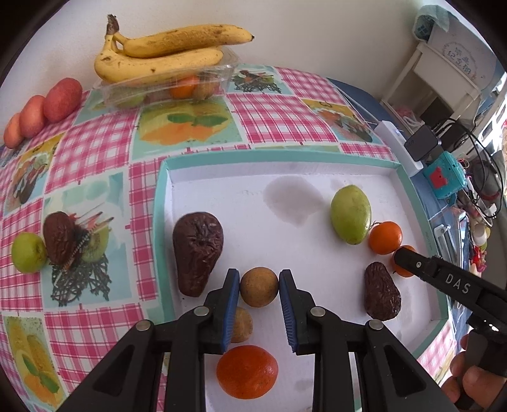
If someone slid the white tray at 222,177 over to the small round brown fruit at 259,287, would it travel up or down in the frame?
down
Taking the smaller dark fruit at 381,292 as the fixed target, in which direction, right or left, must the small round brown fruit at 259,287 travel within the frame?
right
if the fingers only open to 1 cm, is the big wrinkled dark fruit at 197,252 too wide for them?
Yep
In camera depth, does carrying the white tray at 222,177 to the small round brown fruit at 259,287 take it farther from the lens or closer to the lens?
closer
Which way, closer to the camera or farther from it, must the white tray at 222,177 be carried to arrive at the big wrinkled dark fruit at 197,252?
closer
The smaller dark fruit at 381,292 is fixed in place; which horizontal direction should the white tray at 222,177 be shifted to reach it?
right
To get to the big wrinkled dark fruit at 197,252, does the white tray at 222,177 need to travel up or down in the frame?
down
